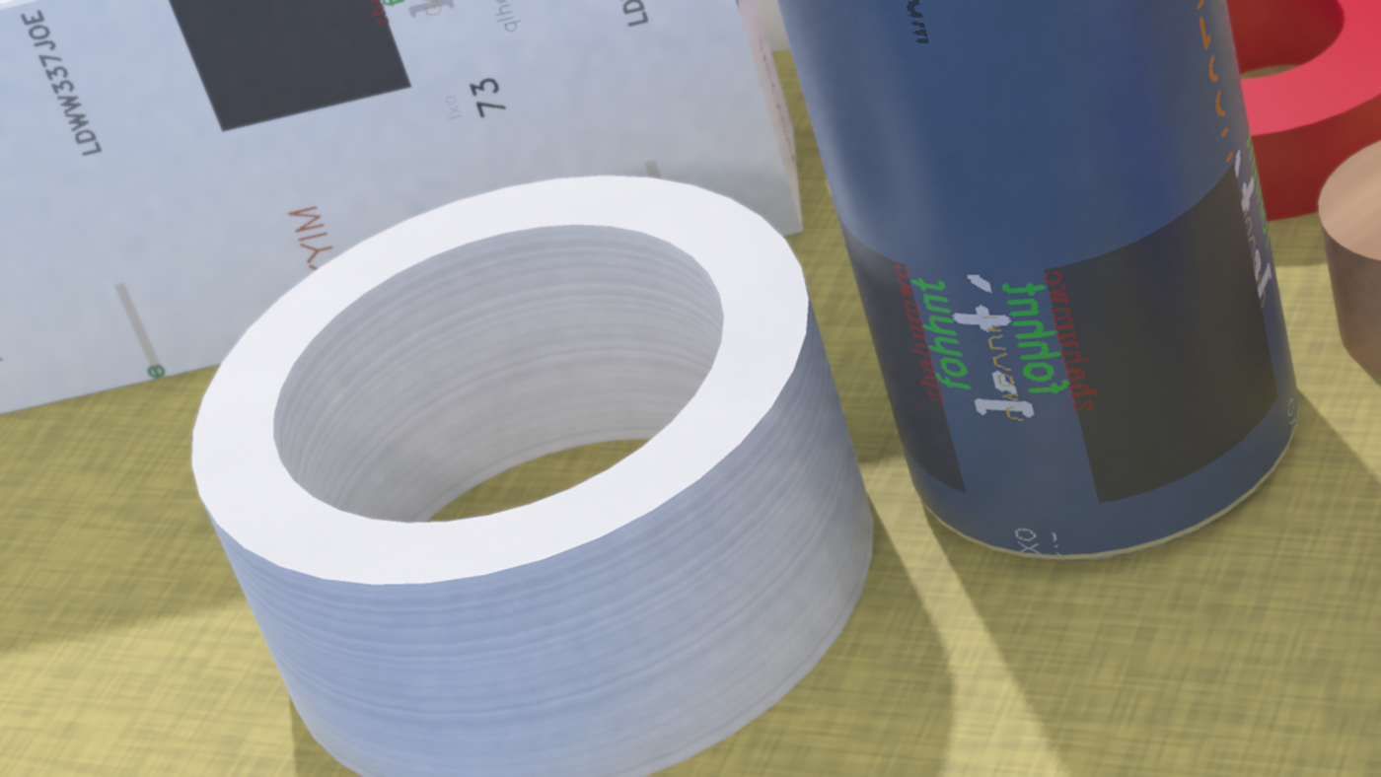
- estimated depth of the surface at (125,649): 581 millimeters
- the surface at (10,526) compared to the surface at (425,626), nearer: the surface at (425,626)
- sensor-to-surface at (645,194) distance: 564 millimeters
